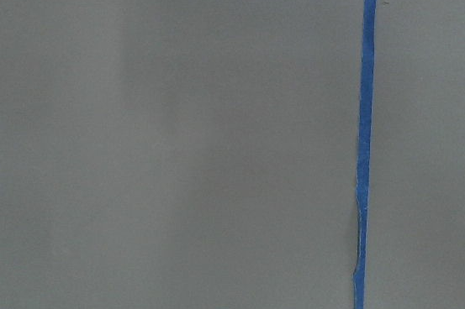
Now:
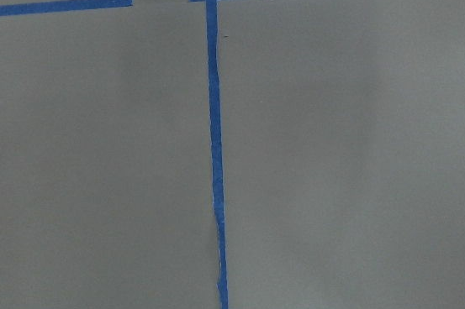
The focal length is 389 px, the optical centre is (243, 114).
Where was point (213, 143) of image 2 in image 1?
[361, 120]
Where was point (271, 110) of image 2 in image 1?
[431, 88]
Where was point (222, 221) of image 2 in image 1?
[365, 207]
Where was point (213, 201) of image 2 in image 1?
[356, 185]
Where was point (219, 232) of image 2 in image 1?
[360, 219]
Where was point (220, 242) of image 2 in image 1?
[361, 230]
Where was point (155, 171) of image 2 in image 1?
[293, 147]
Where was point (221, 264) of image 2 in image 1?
[360, 255]
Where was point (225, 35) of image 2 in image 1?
[386, 1]
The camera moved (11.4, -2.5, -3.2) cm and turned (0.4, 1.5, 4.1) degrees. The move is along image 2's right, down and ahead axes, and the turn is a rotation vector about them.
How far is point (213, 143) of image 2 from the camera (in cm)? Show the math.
Match in image 1: (361, 120)
Lens distortion: small
With the camera's turn undone = (361, 120) rotated by (-0.4, -1.5, -4.1) degrees = (350, 115)
Disparity in x = 350 - 213 = 137 px
Pixels from centre = 350 - 243 = 107 px
Depth = (focal length × move right - pixels from centre × move ahead) / disparity = (389 × 11.4 - 107 × (-3.2)) / 137 = (4434.6 - (-342.4)) / 137 = 4777 / 137 = 34.9 cm
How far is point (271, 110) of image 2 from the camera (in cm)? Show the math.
Match in image 1: (431, 88)
Lens distortion: small
With the camera's turn undone = (431, 88) rotated by (-0.4, -1.5, -4.1) degrees = (416, 78)
Disparity in x = 416 - 271 = 145 px
Pixels from centre = 416 - 243 = 173 px
Depth = (focal length × move right - pixels from centre × move ahead) / disparity = (389 × 11.4 - 173 × (-3.2)) / 145 = (4434.6 - (-553.6)) / 145 = 4988.2 / 145 = 34.4 cm
